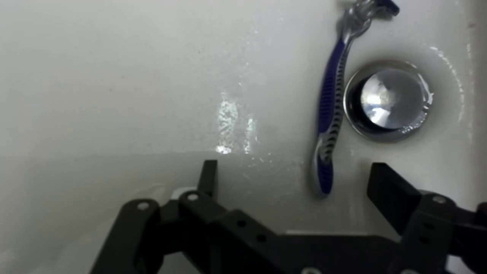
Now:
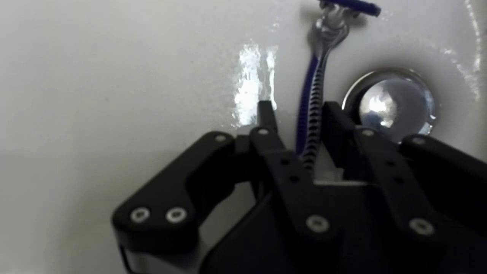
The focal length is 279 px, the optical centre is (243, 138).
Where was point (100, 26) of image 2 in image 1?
out of view
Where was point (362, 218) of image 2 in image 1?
on the gripper
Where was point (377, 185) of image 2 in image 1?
on the gripper
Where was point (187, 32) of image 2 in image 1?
out of view
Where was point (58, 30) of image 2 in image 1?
out of view
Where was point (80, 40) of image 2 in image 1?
out of view
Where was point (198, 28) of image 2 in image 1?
out of view
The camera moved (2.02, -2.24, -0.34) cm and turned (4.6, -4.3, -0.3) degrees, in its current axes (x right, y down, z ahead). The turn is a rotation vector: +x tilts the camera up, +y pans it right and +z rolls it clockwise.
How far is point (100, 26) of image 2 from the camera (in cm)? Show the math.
In image 1: out of view, so can't triangulate
Estimated depth ≈ 18.7 cm
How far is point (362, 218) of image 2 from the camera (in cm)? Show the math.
In image 1: it moves with the camera, so can't triangulate
Estimated depth ≈ 9.0 cm
